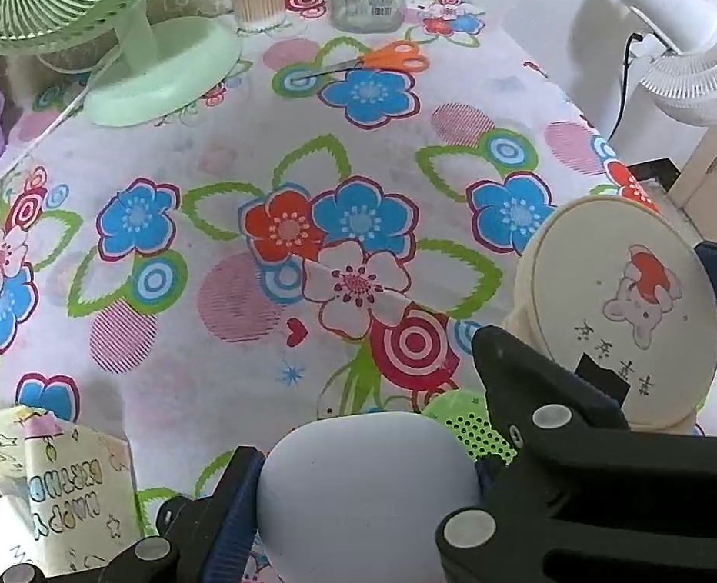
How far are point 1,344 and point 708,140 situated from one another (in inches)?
59.58

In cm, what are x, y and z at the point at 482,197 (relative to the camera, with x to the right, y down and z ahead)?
(9.0, -7.0, 33.2)

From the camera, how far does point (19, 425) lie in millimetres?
174

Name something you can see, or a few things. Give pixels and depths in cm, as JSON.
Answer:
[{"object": "pale grey rounded case", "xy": [361, 484], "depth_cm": 9.9}, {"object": "flowered tablecloth", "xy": [237, 231], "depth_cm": 32.4}]

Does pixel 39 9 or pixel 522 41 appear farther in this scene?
pixel 522 41

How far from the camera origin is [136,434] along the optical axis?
261mm

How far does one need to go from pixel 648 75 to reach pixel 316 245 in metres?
0.620

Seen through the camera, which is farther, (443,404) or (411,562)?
(443,404)

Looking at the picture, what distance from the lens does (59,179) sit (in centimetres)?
37.1

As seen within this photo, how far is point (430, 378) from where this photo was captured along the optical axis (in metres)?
0.272

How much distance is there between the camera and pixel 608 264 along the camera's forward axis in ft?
0.413

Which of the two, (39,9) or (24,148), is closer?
(39,9)

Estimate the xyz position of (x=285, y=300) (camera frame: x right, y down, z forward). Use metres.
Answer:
(-0.047, 0.005, 0.299)

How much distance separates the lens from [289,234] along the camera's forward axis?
323mm

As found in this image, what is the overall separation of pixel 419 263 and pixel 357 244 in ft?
0.143

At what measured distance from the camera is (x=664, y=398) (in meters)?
0.113

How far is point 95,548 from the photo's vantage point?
174 mm

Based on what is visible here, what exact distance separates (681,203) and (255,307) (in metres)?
1.416
